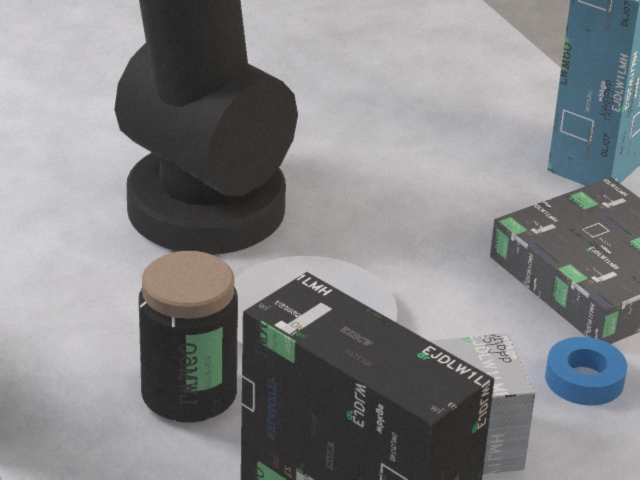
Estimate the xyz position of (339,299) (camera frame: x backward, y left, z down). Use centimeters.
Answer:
(-112.9, -1.3, 3.9)

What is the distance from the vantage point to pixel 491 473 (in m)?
1.31

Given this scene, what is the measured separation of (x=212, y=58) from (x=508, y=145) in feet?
1.24

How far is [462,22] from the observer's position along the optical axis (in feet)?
6.20

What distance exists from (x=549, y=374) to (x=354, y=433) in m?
0.34

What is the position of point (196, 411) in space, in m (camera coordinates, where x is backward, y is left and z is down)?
(-1.327, 0.095, 0.131)

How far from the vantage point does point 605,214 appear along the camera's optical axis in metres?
1.52

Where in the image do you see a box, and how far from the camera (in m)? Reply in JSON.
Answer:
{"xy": [579, 256], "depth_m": 1.467}

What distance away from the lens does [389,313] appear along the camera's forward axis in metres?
1.44

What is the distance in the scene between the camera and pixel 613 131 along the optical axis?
1585mm

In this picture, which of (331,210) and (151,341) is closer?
(151,341)

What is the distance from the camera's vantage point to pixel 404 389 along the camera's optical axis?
1.06 metres

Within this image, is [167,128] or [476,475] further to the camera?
[167,128]

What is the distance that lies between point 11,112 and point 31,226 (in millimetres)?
199

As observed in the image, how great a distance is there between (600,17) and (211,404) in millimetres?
508

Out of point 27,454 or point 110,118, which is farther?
point 110,118

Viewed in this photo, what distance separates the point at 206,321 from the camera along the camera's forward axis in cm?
128.2

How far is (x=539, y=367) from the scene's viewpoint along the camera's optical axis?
1411 millimetres
